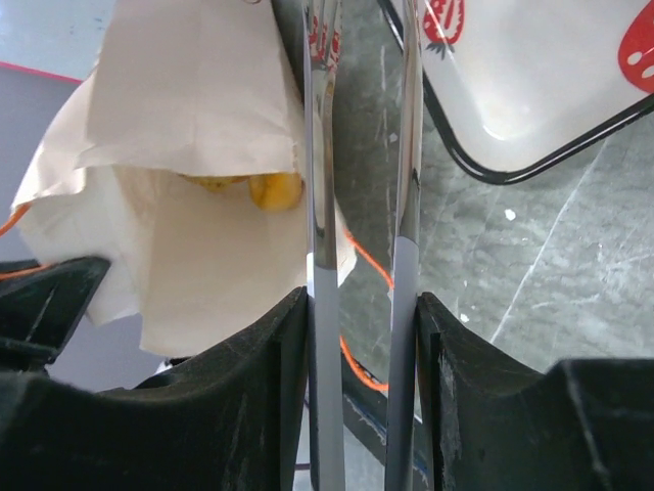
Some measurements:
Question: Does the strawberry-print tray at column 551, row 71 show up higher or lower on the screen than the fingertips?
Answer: higher

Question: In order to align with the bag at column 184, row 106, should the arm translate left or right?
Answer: left

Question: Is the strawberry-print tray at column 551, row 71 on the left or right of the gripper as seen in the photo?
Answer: right

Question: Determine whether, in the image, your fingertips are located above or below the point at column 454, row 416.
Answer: above

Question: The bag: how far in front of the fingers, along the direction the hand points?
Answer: 14.9 cm

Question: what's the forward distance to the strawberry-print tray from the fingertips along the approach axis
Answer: 12.0 cm

